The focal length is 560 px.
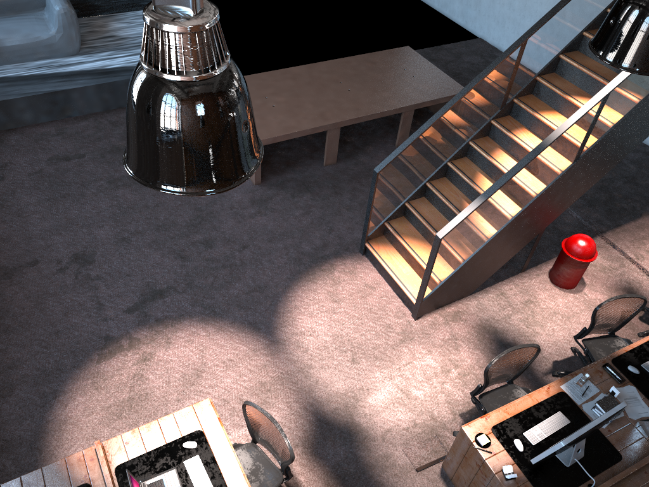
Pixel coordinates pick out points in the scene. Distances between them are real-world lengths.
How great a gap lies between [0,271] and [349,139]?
5.14 metres

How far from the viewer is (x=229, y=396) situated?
5465 millimetres

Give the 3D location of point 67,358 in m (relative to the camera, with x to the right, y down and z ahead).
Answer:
(-2.57, 1.15, 5.63)

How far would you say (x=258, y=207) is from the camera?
295 inches

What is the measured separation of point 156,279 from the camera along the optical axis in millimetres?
6450

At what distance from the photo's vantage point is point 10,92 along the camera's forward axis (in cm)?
816

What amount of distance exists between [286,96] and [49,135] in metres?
3.54

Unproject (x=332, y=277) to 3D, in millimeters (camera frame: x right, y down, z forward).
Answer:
(94, 404, 6698)

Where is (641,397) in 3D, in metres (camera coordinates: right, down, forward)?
(2.81, 1.36, 4.97)

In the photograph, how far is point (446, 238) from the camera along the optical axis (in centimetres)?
556

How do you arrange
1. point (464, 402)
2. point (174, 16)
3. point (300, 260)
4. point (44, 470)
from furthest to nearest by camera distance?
1. point (300, 260)
2. point (464, 402)
3. point (44, 470)
4. point (174, 16)

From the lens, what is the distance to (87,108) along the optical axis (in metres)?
8.68

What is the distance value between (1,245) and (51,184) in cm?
120

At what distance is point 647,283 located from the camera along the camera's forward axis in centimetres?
705

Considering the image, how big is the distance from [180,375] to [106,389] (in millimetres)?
699

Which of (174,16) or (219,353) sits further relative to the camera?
(219,353)

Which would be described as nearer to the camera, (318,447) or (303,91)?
(318,447)

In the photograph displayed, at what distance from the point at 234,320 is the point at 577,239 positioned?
4.02 meters

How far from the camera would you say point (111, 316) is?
19.8 feet

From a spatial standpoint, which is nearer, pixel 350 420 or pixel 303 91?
pixel 350 420

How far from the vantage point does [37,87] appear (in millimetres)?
8325

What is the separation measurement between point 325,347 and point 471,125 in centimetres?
302

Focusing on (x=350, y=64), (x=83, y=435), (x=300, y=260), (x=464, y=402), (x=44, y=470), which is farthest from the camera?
(x=350, y=64)
